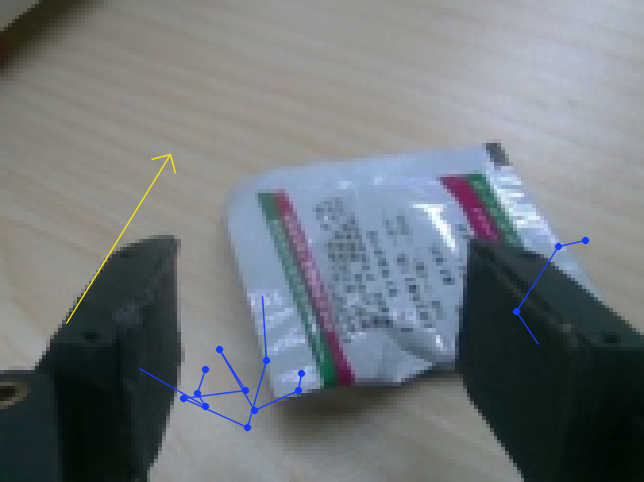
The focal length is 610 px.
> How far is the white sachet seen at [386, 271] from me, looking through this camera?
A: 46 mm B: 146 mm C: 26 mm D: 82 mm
B: 146 mm
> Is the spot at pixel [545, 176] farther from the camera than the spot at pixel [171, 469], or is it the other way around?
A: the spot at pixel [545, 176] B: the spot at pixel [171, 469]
A: the spot at pixel [545, 176]
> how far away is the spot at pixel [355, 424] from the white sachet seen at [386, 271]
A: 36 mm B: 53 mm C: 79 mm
A: 36 mm
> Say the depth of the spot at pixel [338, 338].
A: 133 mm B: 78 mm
A: 133 mm
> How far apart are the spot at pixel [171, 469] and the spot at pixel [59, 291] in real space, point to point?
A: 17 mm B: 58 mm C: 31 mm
B: 58 mm
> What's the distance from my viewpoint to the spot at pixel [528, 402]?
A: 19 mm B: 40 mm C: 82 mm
C: 82 mm
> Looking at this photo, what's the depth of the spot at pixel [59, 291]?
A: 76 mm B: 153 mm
B: 153 mm
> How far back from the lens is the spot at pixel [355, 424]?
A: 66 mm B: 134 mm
B: 134 mm
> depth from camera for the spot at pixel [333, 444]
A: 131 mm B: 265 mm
A: 131 mm
